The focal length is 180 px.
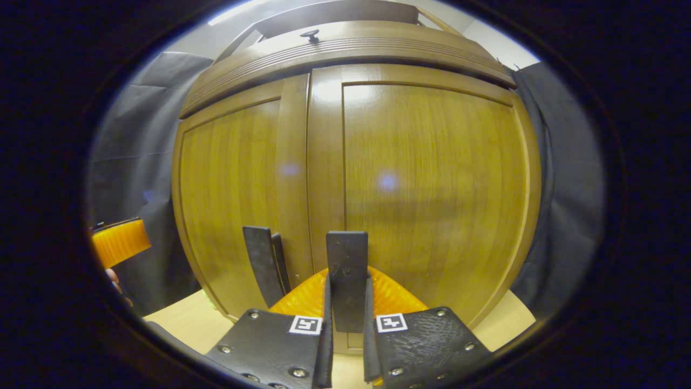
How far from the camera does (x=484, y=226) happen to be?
0.142 meters

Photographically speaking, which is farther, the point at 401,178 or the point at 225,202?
the point at 225,202

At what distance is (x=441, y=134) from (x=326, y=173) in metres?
0.122

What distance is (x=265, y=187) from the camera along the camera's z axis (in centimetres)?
17.9

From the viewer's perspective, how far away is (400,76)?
0.135 metres

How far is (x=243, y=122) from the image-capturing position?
171mm

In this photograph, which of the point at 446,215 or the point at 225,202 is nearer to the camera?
the point at 446,215

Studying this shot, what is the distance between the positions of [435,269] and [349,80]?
0.250 meters

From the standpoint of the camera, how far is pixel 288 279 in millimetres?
176

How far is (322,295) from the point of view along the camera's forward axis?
97mm

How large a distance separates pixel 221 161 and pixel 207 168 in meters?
0.037

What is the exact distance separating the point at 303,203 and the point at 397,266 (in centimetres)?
12.2

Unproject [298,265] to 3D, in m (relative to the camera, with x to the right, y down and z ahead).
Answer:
(-0.054, 0.086, 0.177)

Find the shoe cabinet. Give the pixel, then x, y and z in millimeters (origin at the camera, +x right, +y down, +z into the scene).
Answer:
[351,162], at (5, -37, 157)

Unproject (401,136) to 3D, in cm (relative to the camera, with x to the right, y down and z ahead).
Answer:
(5.2, -6.5, 14.7)

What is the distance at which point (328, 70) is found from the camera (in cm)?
14.5

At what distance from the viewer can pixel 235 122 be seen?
0.173 m
